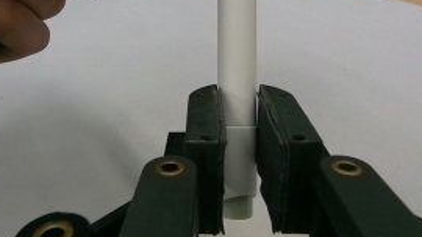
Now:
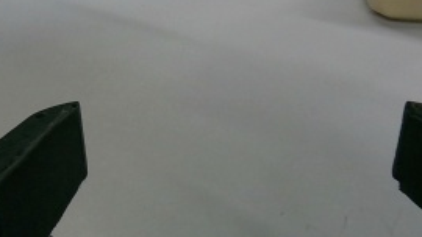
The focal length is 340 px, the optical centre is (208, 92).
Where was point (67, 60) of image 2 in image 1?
hidden
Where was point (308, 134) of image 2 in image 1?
out of view
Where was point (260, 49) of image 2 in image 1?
out of view
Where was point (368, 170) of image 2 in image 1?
out of view
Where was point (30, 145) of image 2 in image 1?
on the gripper
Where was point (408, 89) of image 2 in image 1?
out of view
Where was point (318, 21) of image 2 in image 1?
out of view
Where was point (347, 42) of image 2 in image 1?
out of view
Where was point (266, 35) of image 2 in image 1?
out of view
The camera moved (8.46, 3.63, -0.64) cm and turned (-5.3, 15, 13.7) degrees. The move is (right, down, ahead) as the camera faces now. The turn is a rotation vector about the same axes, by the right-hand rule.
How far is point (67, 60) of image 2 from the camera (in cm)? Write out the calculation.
In image 1: hidden, so can't triangulate
Depth by eye ≈ 24.7 cm
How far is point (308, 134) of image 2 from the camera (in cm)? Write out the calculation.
In image 1: out of view, so can't triangulate
Depth by eye ≈ 18.1 cm
